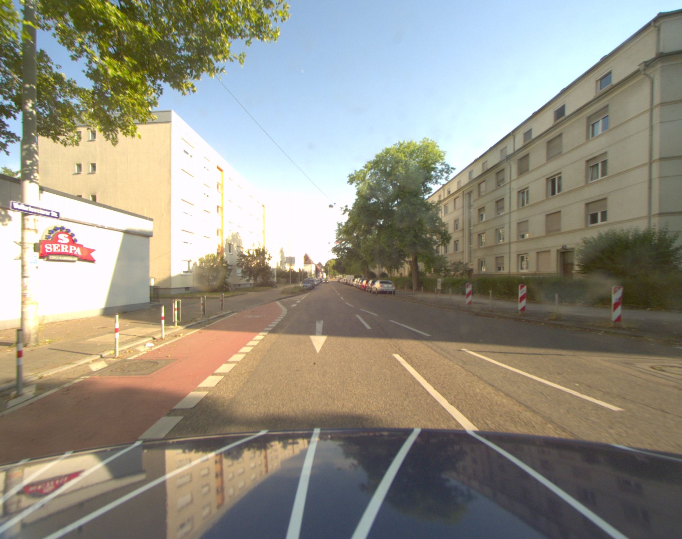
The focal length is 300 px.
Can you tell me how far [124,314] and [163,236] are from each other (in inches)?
551

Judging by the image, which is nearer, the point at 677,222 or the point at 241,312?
the point at 241,312

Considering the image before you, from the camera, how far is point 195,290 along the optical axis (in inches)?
1103

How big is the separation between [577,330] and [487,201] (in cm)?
2939

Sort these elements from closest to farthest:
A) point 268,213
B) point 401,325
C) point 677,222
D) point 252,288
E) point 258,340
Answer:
1. point 258,340
2. point 401,325
3. point 677,222
4. point 252,288
5. point 268,213

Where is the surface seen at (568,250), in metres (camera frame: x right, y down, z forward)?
(16.97, -1.37, 24.00)

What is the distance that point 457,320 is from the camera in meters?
11.9

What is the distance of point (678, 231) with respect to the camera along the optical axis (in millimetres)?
17674

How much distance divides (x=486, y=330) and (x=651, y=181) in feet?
55.3

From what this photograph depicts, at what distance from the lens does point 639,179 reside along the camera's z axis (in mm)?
18992

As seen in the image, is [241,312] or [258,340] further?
[241,312]

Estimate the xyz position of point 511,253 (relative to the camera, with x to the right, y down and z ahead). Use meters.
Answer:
(16.55, -1.48, 30.90)

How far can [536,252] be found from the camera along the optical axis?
27411 millimetres

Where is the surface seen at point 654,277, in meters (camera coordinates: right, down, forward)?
(12.92, 0.38, 13.52)

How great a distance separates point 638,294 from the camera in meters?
13.8

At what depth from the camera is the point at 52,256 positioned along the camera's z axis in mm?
8969

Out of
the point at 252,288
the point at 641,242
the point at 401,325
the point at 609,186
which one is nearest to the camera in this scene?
the point at 401,325

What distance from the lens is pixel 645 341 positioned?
25.7 ft

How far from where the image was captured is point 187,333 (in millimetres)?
9297

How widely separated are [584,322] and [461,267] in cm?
2574

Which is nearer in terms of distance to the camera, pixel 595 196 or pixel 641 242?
pixel 641 242

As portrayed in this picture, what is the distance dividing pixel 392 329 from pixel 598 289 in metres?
11.7

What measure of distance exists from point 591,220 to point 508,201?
9.80 metres
